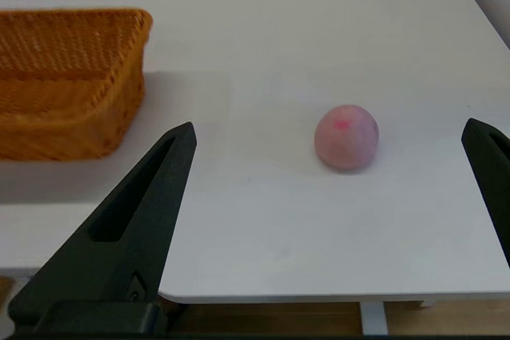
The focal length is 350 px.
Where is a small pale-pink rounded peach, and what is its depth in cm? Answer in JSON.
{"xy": [347, 134], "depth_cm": 29.6}
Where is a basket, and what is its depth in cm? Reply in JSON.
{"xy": [45, 66], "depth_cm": 41.3}
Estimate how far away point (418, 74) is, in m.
0.41
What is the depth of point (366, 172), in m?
0.31
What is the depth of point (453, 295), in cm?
24.4
